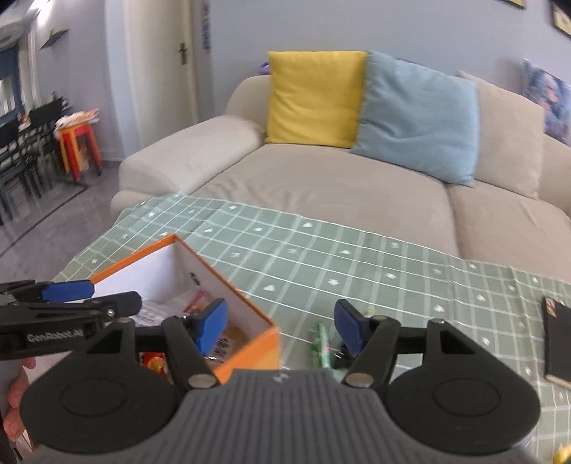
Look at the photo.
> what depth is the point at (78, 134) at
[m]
1.643 m
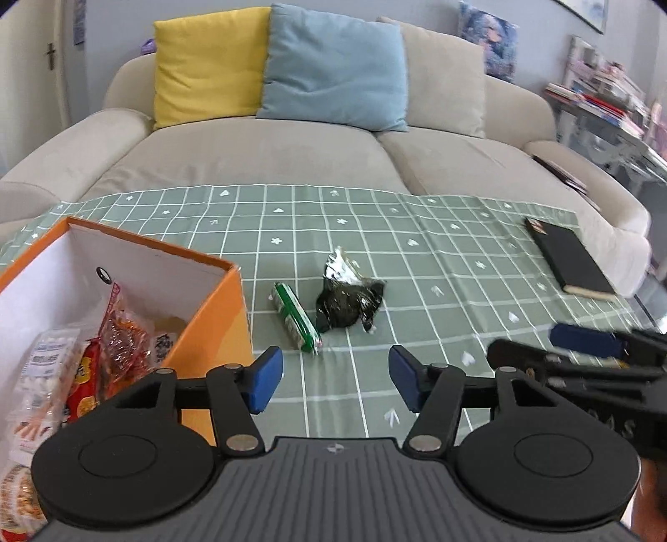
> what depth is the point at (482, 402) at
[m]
0.087 m
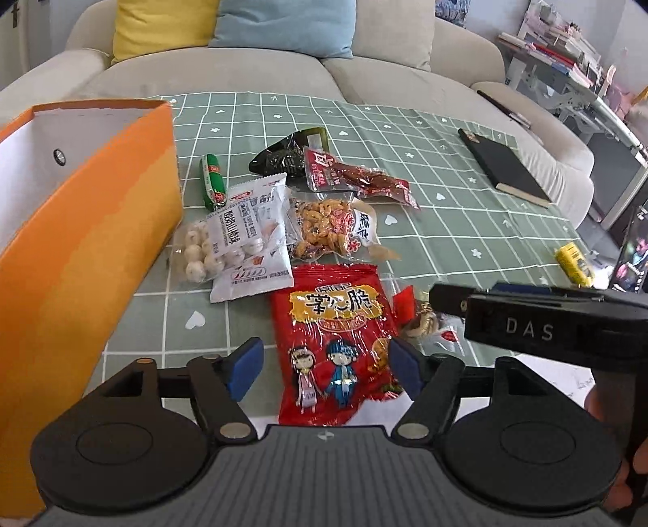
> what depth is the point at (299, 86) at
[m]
0.538 m
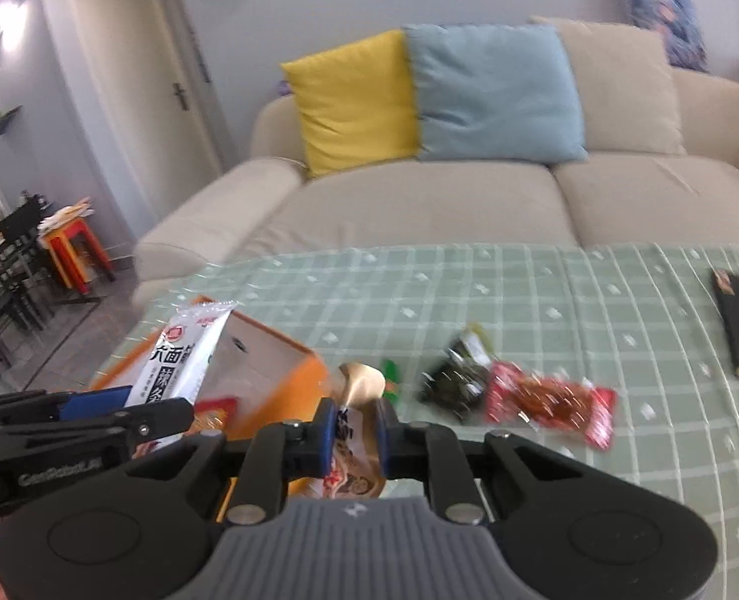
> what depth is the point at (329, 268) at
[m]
0.631 m
